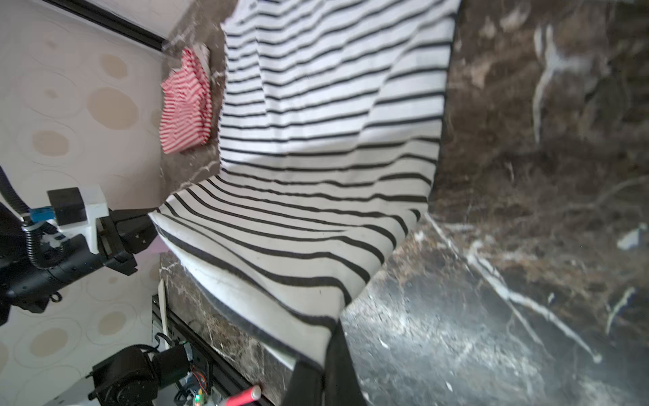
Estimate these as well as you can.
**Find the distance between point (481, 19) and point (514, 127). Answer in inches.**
3.2 in

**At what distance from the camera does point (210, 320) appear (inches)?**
17.8 in

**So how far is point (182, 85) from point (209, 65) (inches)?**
3.4 in

